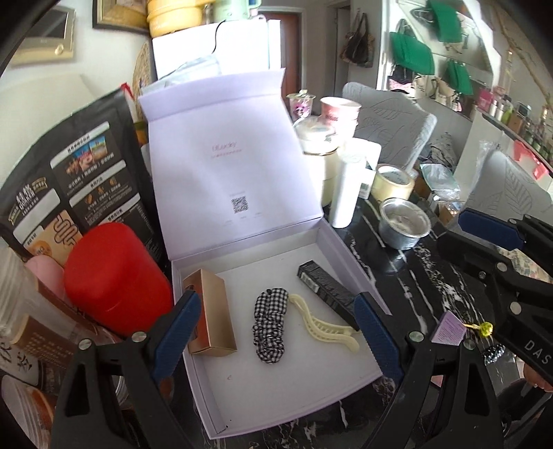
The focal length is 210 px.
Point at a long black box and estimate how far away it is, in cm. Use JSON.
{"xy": [327, 292], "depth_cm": 24.9}
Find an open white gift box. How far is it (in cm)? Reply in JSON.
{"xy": [304, 376], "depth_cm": 20.4}
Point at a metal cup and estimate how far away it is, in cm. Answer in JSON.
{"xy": [404, 222], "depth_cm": 35.3}
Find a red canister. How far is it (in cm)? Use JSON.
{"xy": [114, 276], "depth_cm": 13.8}
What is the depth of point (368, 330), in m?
0.089
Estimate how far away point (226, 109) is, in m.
0.283
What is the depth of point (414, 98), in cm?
133.3
